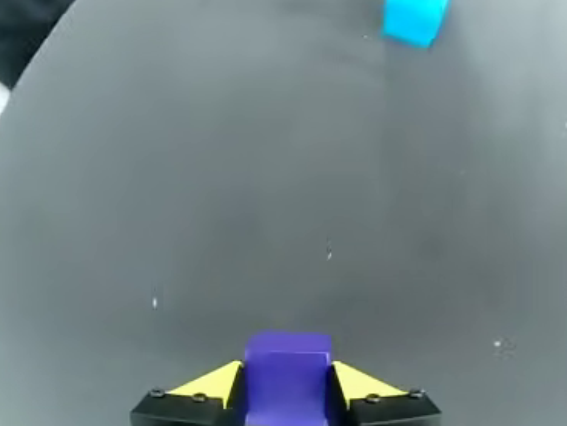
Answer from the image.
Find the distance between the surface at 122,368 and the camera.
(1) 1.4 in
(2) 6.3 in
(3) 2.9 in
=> (2)
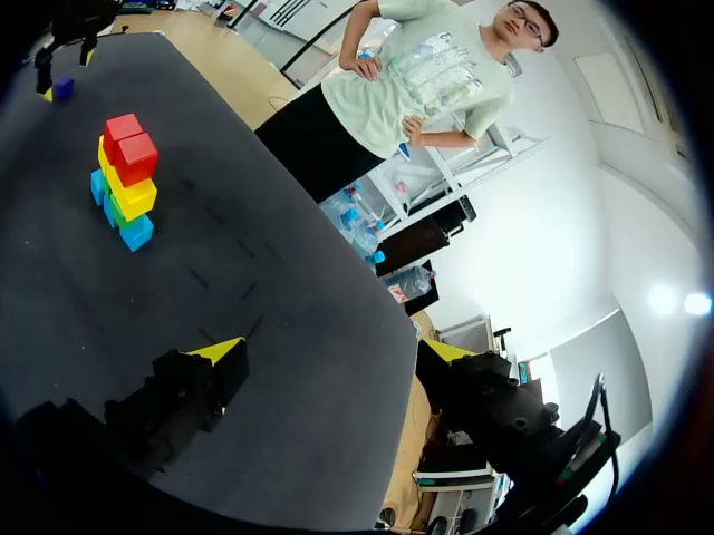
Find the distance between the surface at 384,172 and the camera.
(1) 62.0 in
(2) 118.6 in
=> (1)
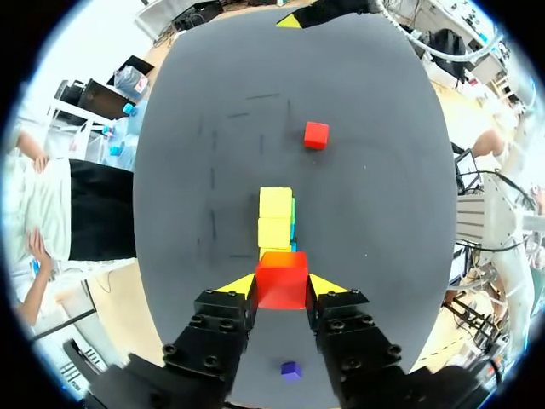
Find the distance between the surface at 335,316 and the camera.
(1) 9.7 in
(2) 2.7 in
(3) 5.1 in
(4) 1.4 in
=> (2)
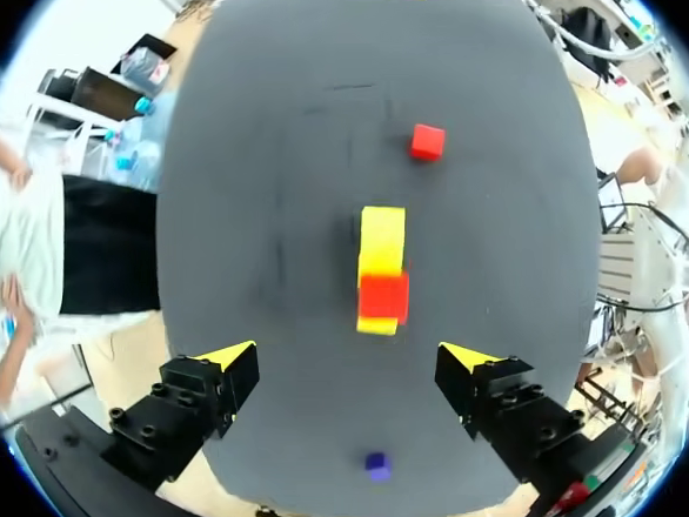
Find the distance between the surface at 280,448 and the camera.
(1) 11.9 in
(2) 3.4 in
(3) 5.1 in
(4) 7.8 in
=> (1)
